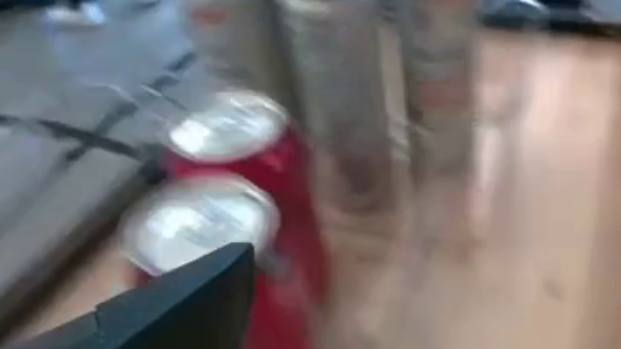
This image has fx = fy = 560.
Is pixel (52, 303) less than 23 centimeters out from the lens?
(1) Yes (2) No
(2)
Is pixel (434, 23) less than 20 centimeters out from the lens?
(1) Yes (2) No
(2)
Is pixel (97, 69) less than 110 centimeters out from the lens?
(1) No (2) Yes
(1)
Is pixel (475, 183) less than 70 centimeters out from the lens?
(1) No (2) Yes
(2)
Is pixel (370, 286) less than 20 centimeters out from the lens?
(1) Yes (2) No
(2)
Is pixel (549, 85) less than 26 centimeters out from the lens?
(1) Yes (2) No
(2)
